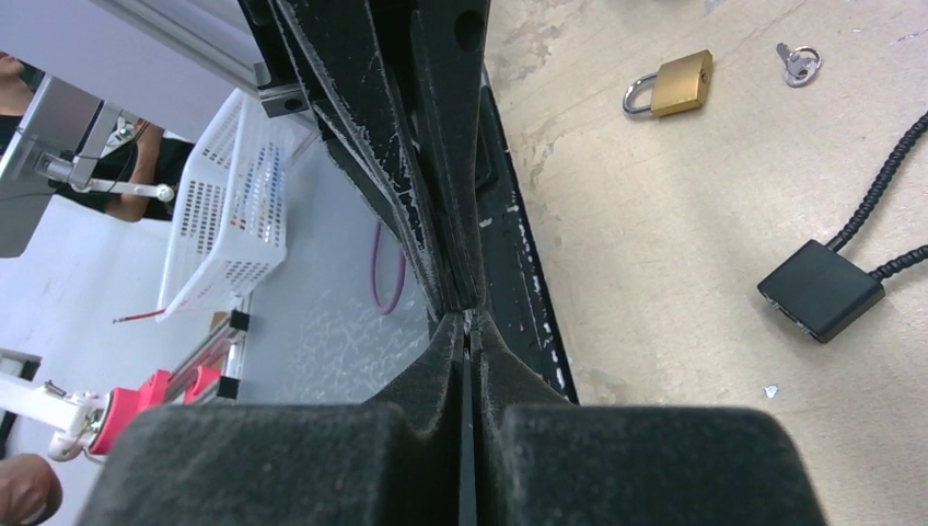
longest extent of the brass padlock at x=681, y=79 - 6 centimeters.
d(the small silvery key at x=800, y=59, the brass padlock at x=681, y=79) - 6 centimeters.
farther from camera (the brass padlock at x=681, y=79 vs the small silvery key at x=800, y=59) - The brass padlock.
